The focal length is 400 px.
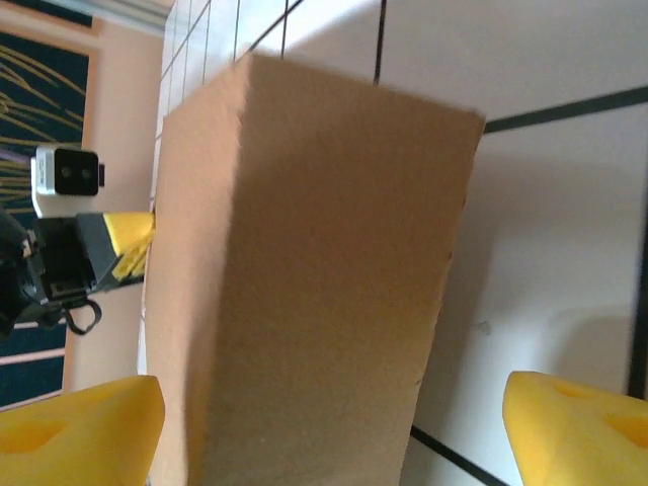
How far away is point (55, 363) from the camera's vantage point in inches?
26.51

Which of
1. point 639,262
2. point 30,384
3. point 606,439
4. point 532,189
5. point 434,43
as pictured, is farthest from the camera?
point 30,384

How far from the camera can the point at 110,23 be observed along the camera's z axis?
68.4 cm

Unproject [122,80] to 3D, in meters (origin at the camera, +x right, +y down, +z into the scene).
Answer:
(-0.353, -0.292, 0.694)

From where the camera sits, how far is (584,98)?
0.095 meters

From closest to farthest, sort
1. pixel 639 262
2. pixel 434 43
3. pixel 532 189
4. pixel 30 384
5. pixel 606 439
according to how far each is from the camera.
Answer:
pixel 606 439, pixel 639 262, pixel 532 189, pixel 434 43, pixel 30 384

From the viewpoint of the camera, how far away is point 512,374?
3.53 inches

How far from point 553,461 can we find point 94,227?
1.084ft

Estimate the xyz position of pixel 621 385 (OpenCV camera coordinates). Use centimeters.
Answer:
(6.4, 3.0, 8.5)

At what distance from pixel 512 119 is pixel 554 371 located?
0.221ft

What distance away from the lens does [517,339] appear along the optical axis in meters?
0.106

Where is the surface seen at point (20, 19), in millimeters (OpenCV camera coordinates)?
(-476, -357, 625)

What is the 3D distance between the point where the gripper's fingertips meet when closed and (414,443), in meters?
0.060

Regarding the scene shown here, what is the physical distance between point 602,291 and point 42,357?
31.70 inches

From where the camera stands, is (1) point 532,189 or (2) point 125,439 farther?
(1) point 532,189

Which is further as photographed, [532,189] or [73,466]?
[532,189]

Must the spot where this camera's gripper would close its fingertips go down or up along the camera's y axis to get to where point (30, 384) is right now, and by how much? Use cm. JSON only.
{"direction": "down", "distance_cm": 19.3}

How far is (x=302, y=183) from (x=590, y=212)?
6.9 centimetres

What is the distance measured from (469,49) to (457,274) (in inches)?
2.81

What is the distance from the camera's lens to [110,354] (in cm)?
70.3

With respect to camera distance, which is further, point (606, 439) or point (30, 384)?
point (30, 384)

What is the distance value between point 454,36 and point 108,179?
27.48 inches

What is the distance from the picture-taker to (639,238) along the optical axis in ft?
0.276

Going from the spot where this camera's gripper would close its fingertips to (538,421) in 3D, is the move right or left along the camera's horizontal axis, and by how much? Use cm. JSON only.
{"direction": "right", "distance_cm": 4.1}

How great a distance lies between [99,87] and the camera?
0.680 metres

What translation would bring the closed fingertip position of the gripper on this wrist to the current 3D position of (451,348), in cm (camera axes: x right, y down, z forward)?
(3.8, -0.3, 3.1)

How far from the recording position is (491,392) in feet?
0.366
